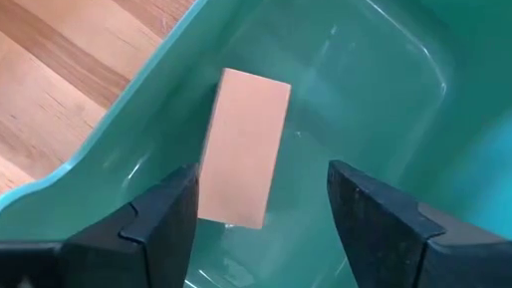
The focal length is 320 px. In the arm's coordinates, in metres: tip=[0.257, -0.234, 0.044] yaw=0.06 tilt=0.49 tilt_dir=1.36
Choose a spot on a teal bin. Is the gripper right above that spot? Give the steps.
Teal bin: at (389, 69)
Spot straight below the gripper: (253, 171)
Offset right in the picture: about 0.080 m
Offset up in the picture: about 0.052 m
Picture right, in the arm's axes = (cos(yaw), sin(yaw)) = (cos(0.06), sin(0.06)) = (0.998, 0.060)
Picture up, in the arm's axes = (-sin(yaw), cos(yaw)) = (-0.060, 0.998)
Move = offset right * picture right + offset up * picture up = 0.080 * (0.998, 0.060) + 0.052 * (-0.060, 0.998) = (0.077, 0.057) m
New position = tip + move = (0.257, -0.234) + (0.077, 0.057) = (0.334, -0.177) m
Length of the move = sqrt(0.077^2 + 0.057^2) = 0.096 m
Lined up (within 0.02 m)? 0.096 >= 0.02, so no
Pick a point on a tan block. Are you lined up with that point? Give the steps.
Tan block: at (243, 147)
Spot straight below the gripper: (253, 171)
Offset right in the picture: about -0.004 m
Offset up in the picture: about 0.009 m
Picture right, in the arm's axes = (cos(yaw), sin(yaw)) = (cos(0.06), sin(0.06)) = (0.998, 0.060)
Picture up, in the arm's axes = (-sin(yaw), cos(yaw)) = (-0.060, 0.998)
Move = offset right * picture right + offset up * picture up = -0.004 * (0.998, 0.060) + 0.009 * (-0.060, 0.998) = (-0.005, 0.009) m
New position = tip + move = (0.257, -0.234) + (-0.005, 0.009) = (0.252, -0.225) m
Length of the move = sqrt((-0.005)^2 + 0.009^2) = 0.010 m
Lined up (within 0.02 m)? 0.010 < 0.02, so yes
